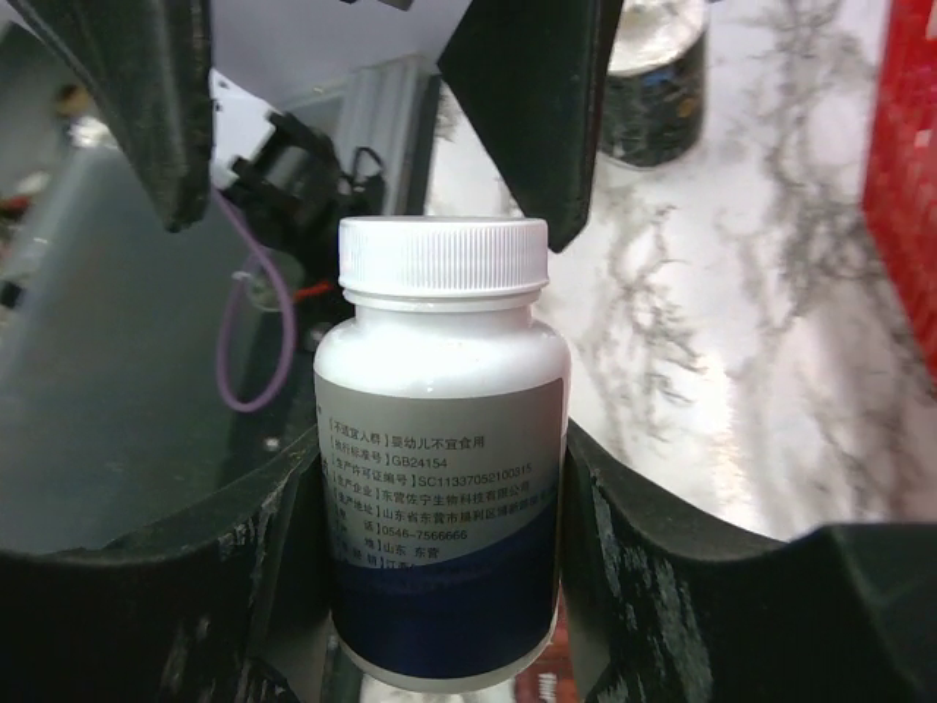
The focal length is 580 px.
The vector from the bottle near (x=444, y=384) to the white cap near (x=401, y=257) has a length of 21mm.
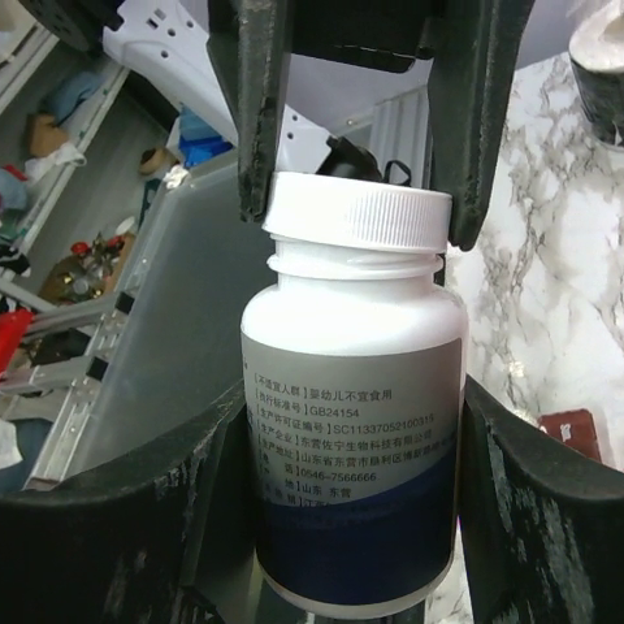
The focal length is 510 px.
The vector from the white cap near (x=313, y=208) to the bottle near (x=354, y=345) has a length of 26mm.
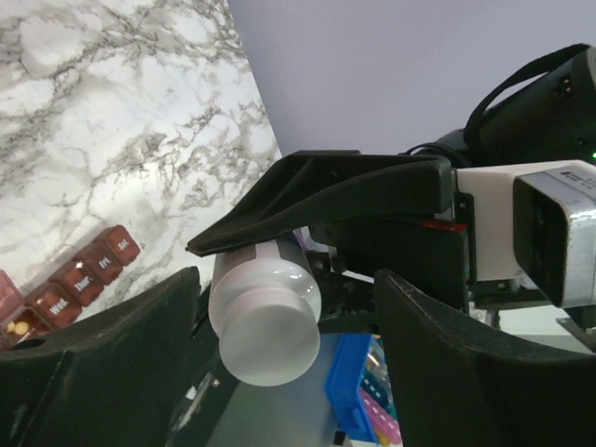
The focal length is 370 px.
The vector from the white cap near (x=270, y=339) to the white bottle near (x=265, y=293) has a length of 18mm.
